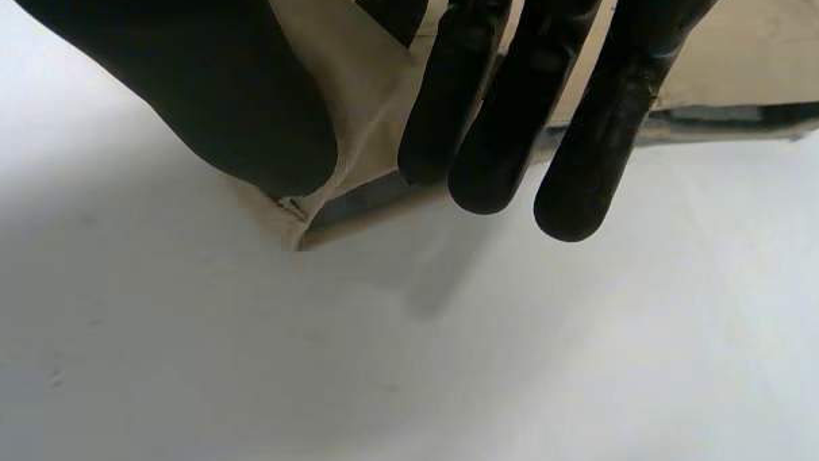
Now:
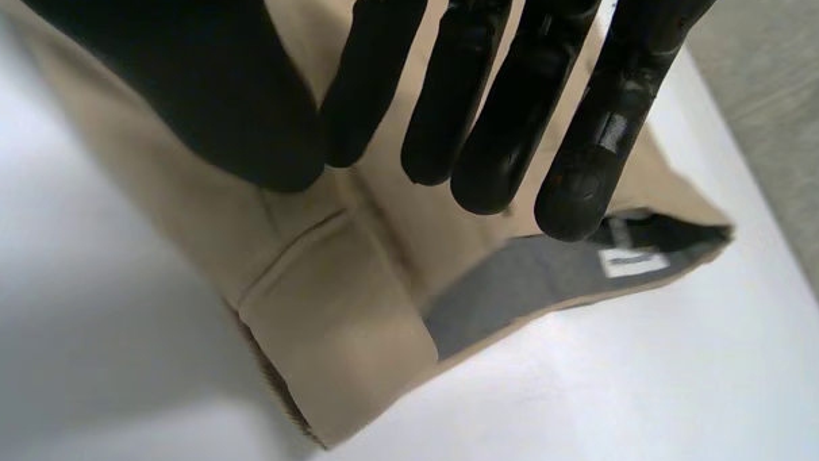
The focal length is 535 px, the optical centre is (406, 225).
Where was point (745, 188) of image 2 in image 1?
out of view
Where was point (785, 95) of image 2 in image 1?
out of view
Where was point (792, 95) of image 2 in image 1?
out of view
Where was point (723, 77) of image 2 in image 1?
out of view
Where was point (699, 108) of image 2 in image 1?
out of view
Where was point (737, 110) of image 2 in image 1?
out of view
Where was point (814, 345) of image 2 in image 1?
out of view
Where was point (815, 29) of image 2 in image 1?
out of view
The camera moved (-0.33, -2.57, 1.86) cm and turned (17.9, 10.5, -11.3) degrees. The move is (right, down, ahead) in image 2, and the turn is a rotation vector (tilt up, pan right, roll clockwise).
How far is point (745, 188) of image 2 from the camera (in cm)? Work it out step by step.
Match in image 1: out of view, so can't triangulate
Depth by eye ≈ 62.9 cm
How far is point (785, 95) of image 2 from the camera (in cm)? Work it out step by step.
Match in image 1: out of view, so can't triangulate
Depth by eye ≈ 64.1 cm
